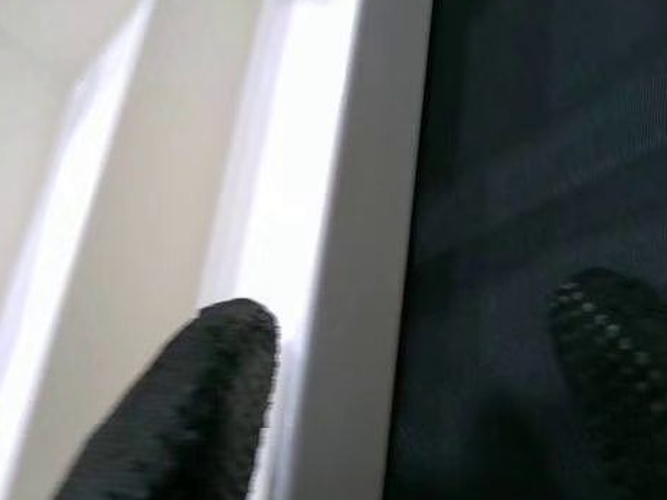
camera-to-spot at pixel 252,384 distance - 8.1 cm
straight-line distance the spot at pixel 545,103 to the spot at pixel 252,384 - 9.9 cm
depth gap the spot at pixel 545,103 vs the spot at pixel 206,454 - 7.1 cm
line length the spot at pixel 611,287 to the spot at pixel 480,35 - 9.6 cm
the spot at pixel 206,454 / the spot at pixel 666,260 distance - 8.9 cm
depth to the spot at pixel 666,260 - 10.6 cm
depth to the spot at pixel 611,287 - 8.5 cm
